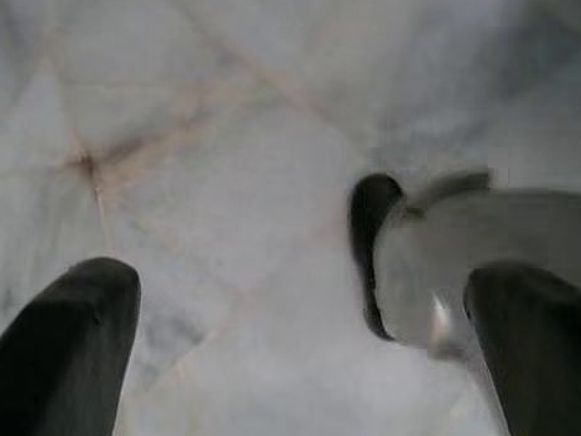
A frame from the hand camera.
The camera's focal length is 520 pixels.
**Question:** Please tell me the depth of the surface at column 426, row 105 as seen from the camera.
(a) 26 cm
(b) 59 cm
(c) 89 cm
(d) 39 cm
**Answer:** b

**Question:** Please tell me the depth of the surface at column 356, row 156 as seen from the camera.
(a) 60 cm
(b) 128 cm
(c) 13 cm
(d) 28 cm
**Answer:** a

**Question:** Please tell me the depth of the surface at column 287, row 33 as seen from the camera.
(a) 17 cm
(b) 59 cm
(c) 31 cm
**Answer:** b

**Question:** Please tell me the depth of the surface at column 367, row 159 as seen from the camera.
(a) 132 cm
(b) 60 cm
(c) 89 cm
**Answer:** b

**Question:** Please tell me the depth of the surface at column 85, row 125 as seen from the camera.
(a) 38 cm
(b) 100 cm
(c) 162 cm
(d) 61 cm
**Answer:** d

**Question:** Please tell me the depth of the surface at column 248, row 256 as seen from the camera.
(a) 61 cm
(b) 96 cm
(c) 25 cm
(d) 39 cm
**Answer:** a

